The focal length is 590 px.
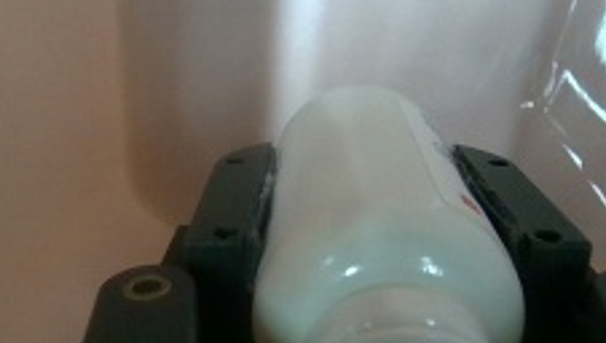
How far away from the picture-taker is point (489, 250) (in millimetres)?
71

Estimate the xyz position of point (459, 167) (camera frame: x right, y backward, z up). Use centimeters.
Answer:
(2.6, -9.7, 0.1)

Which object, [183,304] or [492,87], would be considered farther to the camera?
[492,87]

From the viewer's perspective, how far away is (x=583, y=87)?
132mm

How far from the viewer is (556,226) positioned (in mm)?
79

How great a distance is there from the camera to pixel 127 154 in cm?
14.5

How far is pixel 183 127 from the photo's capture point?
14.1 cm

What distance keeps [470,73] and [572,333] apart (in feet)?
0.23

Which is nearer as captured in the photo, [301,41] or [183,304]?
[183,304]

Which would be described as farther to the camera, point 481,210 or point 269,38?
point 269,38

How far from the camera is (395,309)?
64 mm

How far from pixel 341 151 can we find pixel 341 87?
0.05 metres

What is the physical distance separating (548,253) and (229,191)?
4.6 cm

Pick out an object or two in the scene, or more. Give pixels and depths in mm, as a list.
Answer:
- tube [379,237]: 69 mm

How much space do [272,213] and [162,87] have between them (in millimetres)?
63

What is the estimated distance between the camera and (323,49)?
131 millimetres

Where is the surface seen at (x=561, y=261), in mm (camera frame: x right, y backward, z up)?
(33, -75, -12)

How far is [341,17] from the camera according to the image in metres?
0.13
